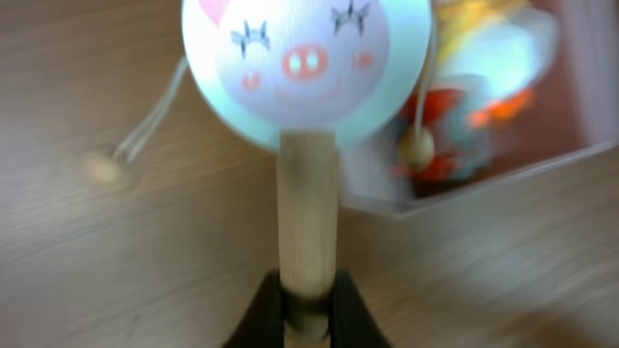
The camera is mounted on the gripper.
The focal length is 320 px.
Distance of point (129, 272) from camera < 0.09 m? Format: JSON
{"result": false}

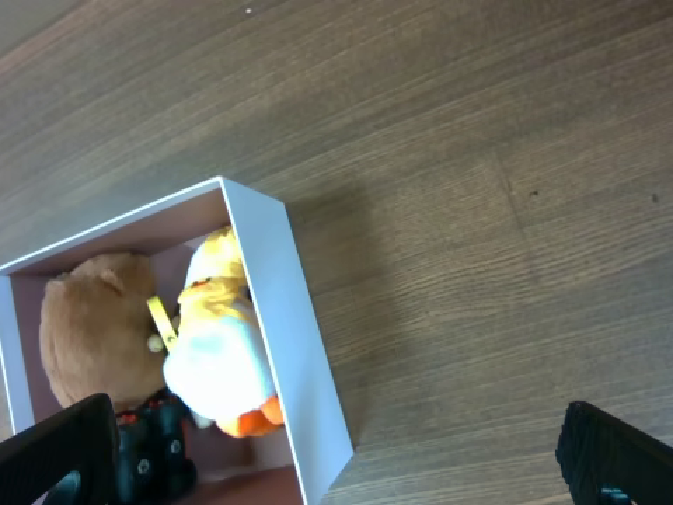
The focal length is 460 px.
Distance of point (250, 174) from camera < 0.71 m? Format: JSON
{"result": true}

